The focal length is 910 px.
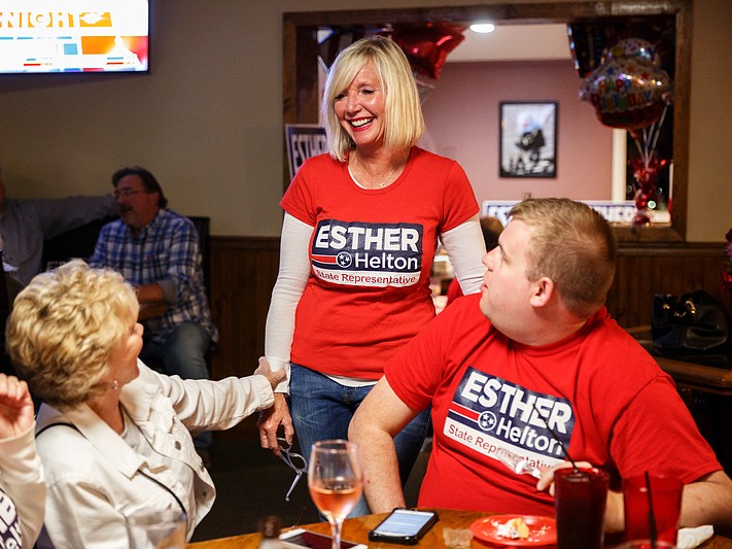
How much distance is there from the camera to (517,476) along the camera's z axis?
176cm

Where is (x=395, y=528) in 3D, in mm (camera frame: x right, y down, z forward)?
(49, 419, 1492)

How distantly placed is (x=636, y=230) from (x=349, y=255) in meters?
2.76

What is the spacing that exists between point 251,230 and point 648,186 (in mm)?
2220

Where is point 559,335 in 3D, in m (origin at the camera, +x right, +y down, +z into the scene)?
(0.38, 0.12, 1.79)

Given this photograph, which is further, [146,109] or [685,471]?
[146,109]

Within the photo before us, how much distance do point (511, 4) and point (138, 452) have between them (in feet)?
11.4

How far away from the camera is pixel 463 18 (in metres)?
4.64

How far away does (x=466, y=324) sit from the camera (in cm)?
192

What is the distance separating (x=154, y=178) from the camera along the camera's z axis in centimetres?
483

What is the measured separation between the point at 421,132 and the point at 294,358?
70cm

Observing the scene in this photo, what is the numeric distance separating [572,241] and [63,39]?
384 centimetres

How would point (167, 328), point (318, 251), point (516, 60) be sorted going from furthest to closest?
point (516, 60)
point (167, 328)
point (318, 251)

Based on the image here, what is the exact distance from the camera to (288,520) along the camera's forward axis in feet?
12.4

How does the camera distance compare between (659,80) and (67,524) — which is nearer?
(67,524)

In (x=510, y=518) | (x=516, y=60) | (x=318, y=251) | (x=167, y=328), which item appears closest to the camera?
(x=510, y=518)

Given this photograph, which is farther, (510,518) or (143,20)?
(143,20)

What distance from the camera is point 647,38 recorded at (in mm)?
4870

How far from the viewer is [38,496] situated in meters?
1.49

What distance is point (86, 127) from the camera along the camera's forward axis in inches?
203

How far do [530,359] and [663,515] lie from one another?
0.54 meters

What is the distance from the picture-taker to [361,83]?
7.84 feet

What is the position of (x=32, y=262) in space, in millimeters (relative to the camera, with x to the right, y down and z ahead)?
(-1785, -66, 4823)
